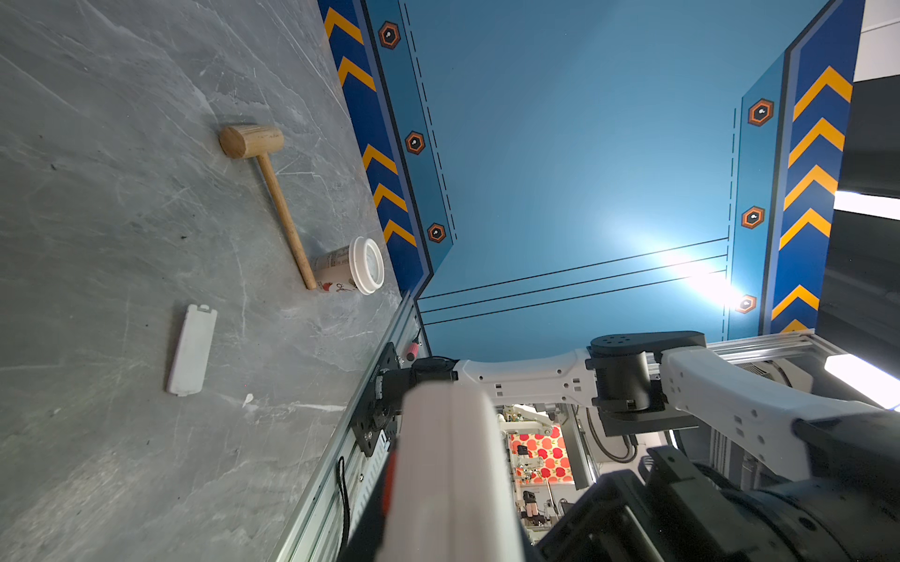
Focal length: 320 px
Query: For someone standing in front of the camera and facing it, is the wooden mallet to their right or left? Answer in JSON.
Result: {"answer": "right"}
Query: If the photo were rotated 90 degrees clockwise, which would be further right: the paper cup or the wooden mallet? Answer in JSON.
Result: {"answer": "the wooden mallet"}
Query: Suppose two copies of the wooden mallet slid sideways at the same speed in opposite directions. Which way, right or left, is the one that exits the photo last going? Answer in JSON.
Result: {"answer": "right"}
